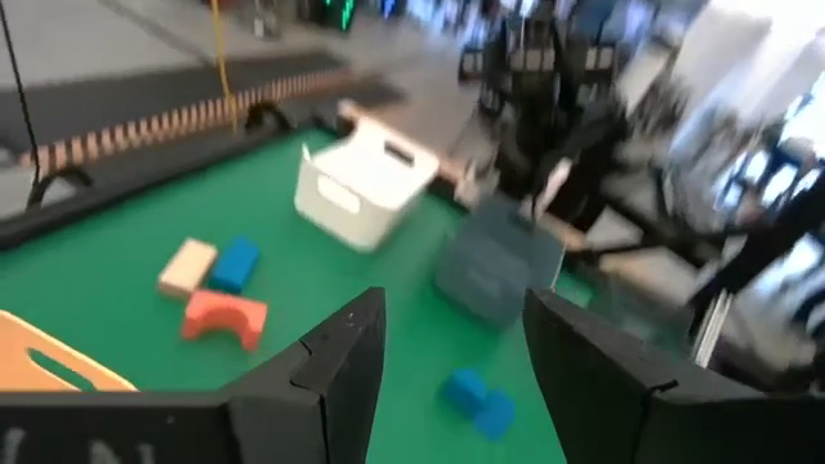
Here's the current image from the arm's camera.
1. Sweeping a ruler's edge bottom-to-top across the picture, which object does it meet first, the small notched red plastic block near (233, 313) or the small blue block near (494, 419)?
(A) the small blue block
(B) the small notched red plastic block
(A) the small blue block
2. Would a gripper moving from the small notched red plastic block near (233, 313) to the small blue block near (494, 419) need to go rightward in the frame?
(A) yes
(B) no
(A) yes
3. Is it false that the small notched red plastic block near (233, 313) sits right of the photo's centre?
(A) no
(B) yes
(B) yes
